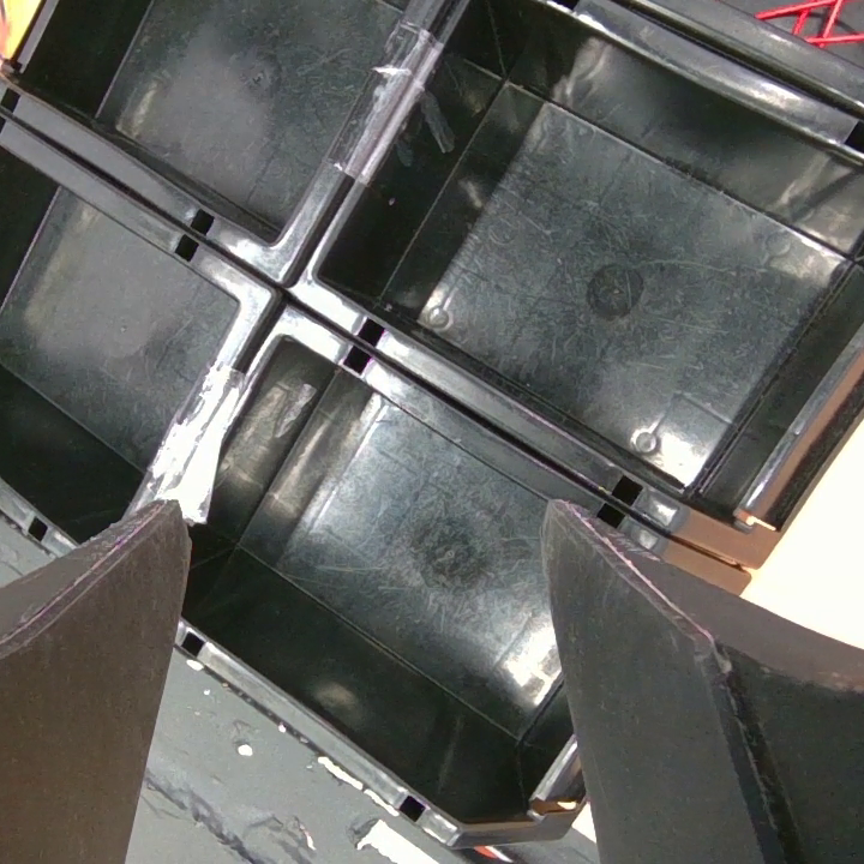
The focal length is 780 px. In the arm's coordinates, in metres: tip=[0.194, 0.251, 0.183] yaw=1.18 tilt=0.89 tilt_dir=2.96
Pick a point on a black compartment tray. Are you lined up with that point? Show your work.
Black compartment tray: at (72, 316)
Going straight down, the gripper lands at: (469, 462)
Gap right in the image ≈ -0.180 m
Gap up in the image ≈ 0.064 m
Image right, in the arm's axes = (cos(yaw), sin(yaw)) = (cos(1.18), sin(1.18)) = (0.381, 0.925)
Image up, in the arm's axes = (-sin(yaw), cos(yaw)) = (-0.925, 0.381)
Move = gap right × image right + gap up × image up = -0.180 × (0.381, 0.925) + 0.064 × (-0.925, 0.381) = (-0.128, -0.142) m
New position = tip + move = (0.194, 0.251) + (-0.128, -0.142) = (0.066, 0.109) m
Length of the move = √((-0.128)² + (-0.142)²) = 0.191 m
Lined up (within 0.02 m)? 0.191 ≥ 0.02, so no
